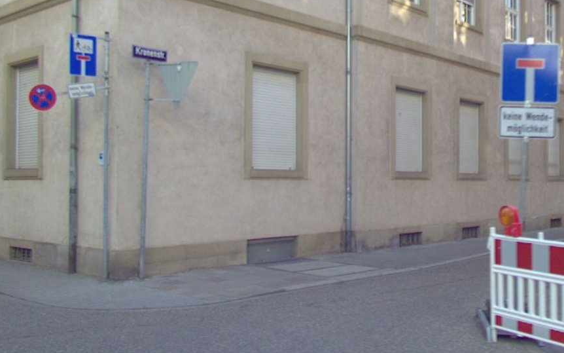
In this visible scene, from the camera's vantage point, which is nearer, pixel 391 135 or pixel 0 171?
pixel 0 171

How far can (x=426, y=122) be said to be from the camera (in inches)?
646

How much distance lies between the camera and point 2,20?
553 inches

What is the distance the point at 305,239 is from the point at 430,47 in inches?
248

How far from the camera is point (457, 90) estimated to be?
1740 centimetres

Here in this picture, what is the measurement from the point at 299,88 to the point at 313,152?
1340 mm

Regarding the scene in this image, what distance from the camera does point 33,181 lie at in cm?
1301

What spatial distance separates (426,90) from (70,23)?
845 centimetres

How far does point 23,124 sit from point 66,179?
93.1 inches

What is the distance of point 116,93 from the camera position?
433 inches

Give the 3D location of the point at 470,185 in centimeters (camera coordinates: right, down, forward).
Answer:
(534, 24, 1786)

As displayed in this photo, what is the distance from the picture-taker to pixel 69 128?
11.8 meters

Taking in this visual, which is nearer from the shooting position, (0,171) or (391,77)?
(0,171)

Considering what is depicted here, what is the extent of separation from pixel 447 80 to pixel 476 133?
219cm

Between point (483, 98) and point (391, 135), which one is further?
point (483, 98)

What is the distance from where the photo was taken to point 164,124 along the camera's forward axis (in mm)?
11574

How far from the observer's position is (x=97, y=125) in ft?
37.3

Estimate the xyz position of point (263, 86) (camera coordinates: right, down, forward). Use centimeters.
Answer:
(-33, -176, 1331)

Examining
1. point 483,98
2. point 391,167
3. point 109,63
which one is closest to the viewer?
point 109,63

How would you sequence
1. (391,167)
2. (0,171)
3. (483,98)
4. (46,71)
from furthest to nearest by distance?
(483,98)
(391,167)
(0,171)
(46,71)

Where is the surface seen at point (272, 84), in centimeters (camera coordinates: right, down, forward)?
(-15, -182, 1348)

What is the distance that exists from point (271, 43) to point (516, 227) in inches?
432

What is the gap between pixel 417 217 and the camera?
16128 mm
